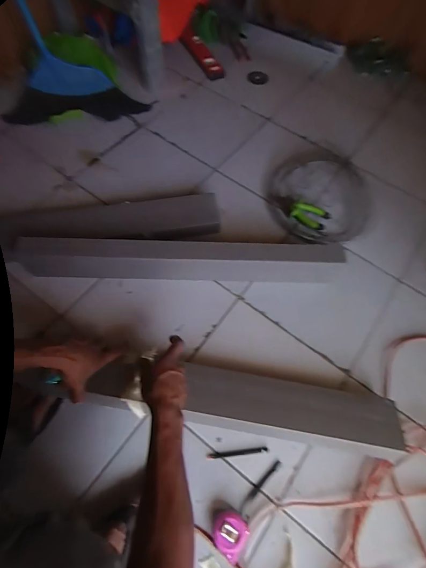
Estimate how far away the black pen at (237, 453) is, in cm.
60.0
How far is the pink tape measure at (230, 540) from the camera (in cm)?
53.5
